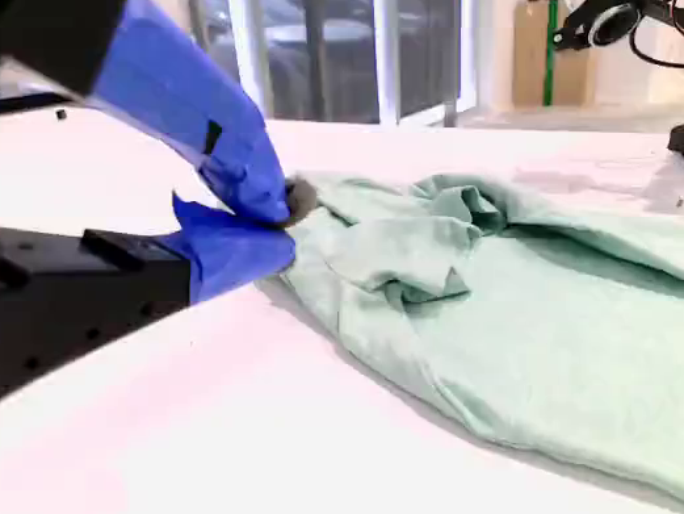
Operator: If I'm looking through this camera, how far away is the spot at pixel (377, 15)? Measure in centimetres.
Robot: 283.8
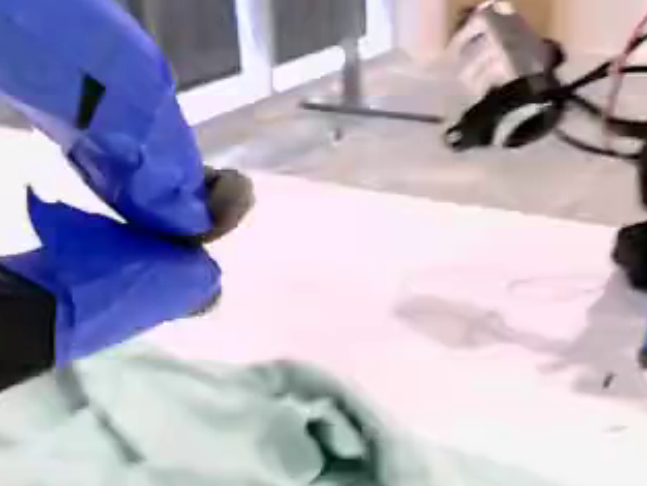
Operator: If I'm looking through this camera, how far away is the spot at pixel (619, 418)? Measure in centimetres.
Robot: 34.5
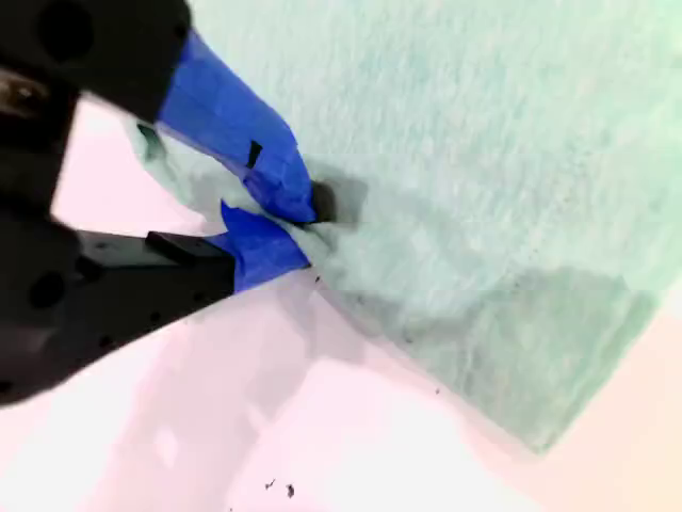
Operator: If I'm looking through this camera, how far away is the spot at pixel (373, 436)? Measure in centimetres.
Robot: 12.1
